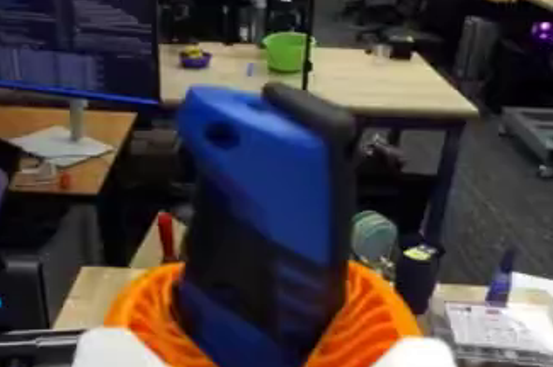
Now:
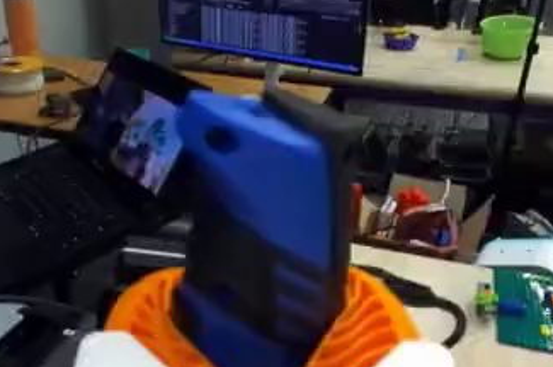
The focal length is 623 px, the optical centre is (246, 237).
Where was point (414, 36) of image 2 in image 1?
[207, 55]
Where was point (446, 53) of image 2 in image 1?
[238, 69]
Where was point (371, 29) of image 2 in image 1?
[165, 48]
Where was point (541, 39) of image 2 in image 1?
[315, 54]
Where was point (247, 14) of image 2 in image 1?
[44, 54]
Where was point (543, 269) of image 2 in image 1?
hidden
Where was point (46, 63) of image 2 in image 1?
out of view
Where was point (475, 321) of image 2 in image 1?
hidden
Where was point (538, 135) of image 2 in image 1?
hidden
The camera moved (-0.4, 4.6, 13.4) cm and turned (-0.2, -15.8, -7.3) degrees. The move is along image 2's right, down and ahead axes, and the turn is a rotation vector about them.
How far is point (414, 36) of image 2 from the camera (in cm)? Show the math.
In image 1: (207, 55)
Lens distortion: small
Corrected for the turn = (207, 55) rotated by (0.2, 15.8, 7.3) degrees = (405, 55)
Parallax in y = 55 - 36 = 19 px
Pixels from centre = 55 - 237 = -182 px
Depth = (focal length * move down - pixels from centre * move ahead) / parallax = (623 * 4.6 - (-182) * 13.4) / 19 = (2865.8 - (-2438.8)) / 19 = 5304.6 / 19 = 279.2 cm
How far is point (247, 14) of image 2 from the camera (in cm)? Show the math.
In image 1: (44, 54)
Lens distortion: small
Corrected for the turn = (44, 54) rotated by (0.2, 15.8, 7.3) degrees = (245, 47)
Parallax in y = 47 - 14 = 33 px
Pixels from centre = 47 - 237 = -190 px
Depth = (focal length * move down - pixels from centre * move ahead) / parallax = (623 * 4.6 - (-190) * 13.4) / 33 = (2865.8 - (-2546)) / 33 = 5411.8 / 33 = 164.0 cm
